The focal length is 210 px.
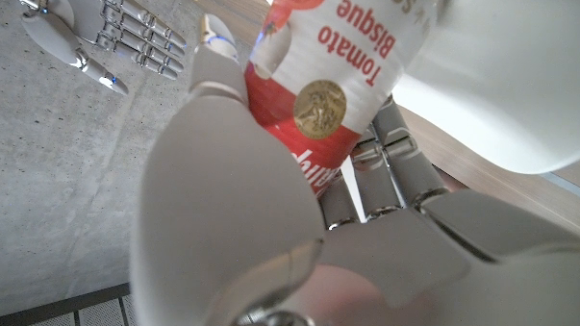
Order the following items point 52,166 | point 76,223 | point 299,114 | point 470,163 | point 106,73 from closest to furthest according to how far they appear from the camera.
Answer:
point 299,114
point 470,163
point 106,73
point 52,166
point 76,223

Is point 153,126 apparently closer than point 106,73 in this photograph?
No

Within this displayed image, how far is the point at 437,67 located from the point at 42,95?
41.18 inches

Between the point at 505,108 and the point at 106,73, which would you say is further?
the point at 106,73

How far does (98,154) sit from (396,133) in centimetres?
113.6

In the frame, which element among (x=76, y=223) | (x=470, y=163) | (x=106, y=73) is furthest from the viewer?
(x=76, y=223)

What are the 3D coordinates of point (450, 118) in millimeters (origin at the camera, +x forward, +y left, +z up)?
(138, -101, 25)

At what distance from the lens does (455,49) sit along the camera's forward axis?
9.7cm

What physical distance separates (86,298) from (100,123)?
42.28 inches

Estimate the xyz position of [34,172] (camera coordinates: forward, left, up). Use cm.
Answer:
(76.4, 94.0, -3.4)

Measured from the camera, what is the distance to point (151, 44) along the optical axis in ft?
1.166

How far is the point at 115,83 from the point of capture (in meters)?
0.340

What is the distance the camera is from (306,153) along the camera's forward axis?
0.290 ft

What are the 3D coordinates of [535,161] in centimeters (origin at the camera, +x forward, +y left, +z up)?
(10.7, -12.0, 0.1)

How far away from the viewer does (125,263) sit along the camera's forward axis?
1.296 metres

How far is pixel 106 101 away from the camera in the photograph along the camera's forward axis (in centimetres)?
79.2

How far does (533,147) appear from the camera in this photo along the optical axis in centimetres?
10.3

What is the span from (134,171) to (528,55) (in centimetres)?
125.1

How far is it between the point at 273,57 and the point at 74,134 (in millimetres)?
1062

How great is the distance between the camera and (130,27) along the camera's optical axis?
332mm

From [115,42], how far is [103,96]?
2.006ft

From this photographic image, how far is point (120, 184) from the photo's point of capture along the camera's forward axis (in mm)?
1000

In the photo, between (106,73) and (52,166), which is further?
(52,166)
